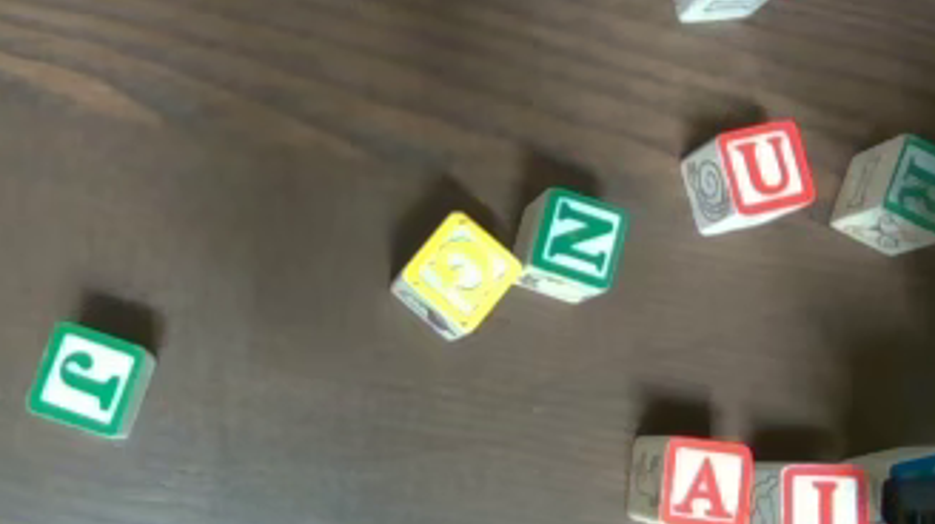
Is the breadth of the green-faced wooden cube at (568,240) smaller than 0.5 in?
no

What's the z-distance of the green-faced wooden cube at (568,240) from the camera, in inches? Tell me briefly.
The green-faced wooden cube at (568,240) is at a depth of 12.2 in.

